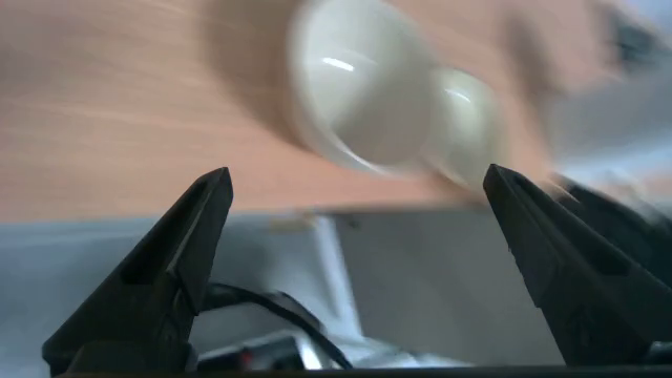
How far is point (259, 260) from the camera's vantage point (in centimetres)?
101.9

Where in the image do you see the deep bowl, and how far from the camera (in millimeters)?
[361, 95], 302 millimeters

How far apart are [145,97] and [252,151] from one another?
2.96 inches

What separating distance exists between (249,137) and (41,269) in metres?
0.77

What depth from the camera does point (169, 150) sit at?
0.705 ft

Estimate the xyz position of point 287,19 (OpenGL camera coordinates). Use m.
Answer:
(-0.042, 0.149, -0.291)

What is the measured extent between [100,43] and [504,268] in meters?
0.67

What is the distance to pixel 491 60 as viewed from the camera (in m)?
0.49

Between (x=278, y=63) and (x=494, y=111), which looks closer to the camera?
(x=278, y=63)

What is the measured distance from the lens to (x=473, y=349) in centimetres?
72.3

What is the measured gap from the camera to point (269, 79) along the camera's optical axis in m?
0.27

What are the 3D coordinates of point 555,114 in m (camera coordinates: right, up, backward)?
(0.344, 0.123, -0.530)

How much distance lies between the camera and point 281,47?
28.1 cm

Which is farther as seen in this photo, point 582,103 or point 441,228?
point 441,228

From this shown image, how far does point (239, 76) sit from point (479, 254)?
1.928ft

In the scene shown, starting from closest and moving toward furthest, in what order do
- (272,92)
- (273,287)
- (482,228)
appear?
(272,92)
(482,228)
(273,287)

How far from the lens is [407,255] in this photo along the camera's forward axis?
2.752ft

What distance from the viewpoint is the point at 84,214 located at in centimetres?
18.3
